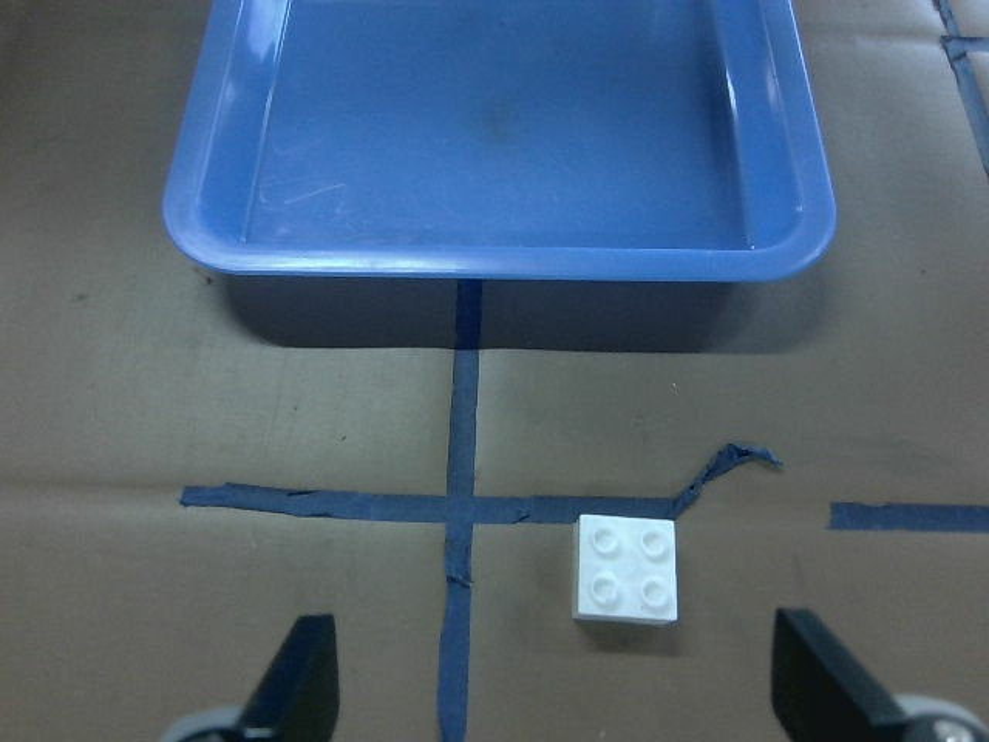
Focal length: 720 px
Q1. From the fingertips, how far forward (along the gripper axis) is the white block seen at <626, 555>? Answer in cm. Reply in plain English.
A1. The fingertips would draw even with the white block seen at <626, 555> after a forward move of 7.5 centimeters.

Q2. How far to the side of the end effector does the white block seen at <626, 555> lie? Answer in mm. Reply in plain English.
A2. The left/right displacement of the white block seen at <626, 555> relative to the tool tip is 30 millimeters to the right.

